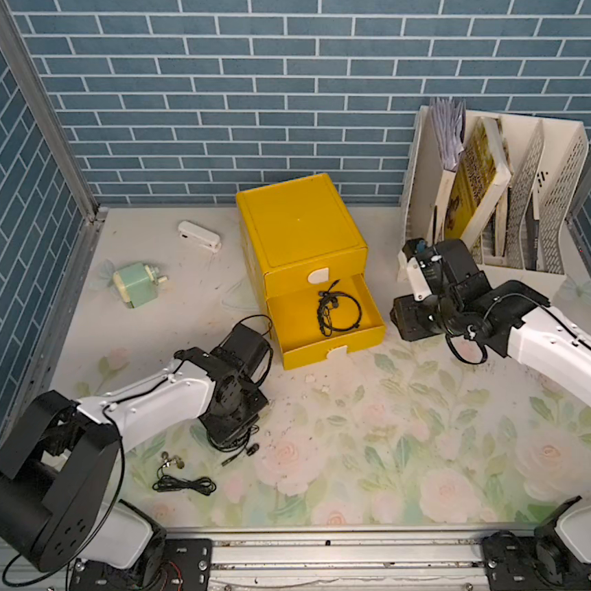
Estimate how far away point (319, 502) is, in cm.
81.4
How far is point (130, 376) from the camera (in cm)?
96.0
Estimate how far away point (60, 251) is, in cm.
114.5
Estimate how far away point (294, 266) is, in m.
0.843
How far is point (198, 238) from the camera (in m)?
1.139
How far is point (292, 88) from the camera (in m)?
1.030
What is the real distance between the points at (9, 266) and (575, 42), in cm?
115.0
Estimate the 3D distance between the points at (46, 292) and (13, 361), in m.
0.169
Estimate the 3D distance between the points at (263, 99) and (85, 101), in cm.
36.9
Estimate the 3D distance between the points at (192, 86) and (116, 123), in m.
0.199
